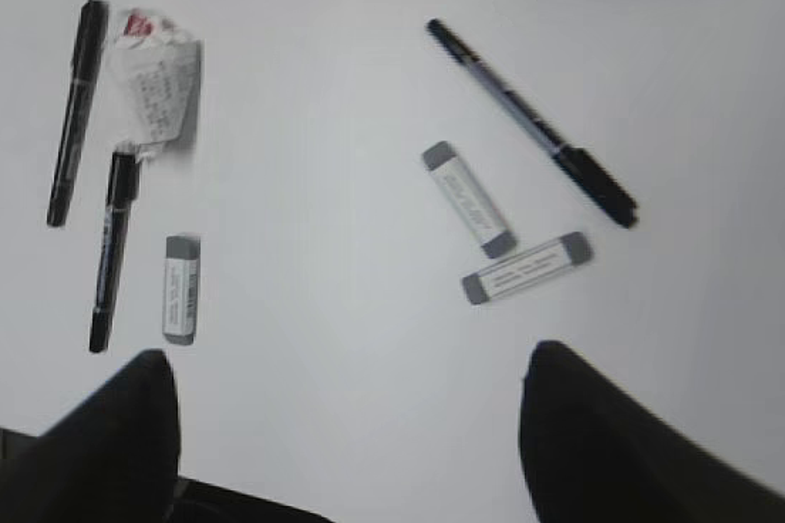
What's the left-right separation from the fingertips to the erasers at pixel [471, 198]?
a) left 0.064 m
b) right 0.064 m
b
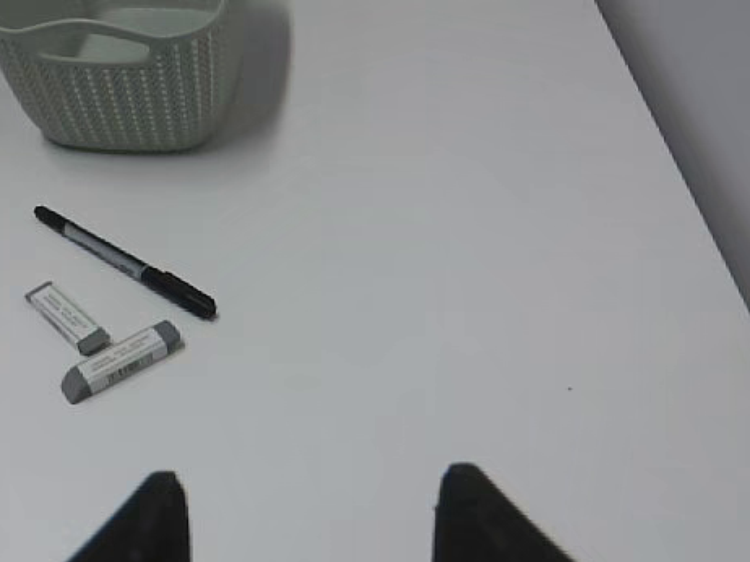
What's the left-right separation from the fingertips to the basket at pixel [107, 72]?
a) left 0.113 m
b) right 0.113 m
a
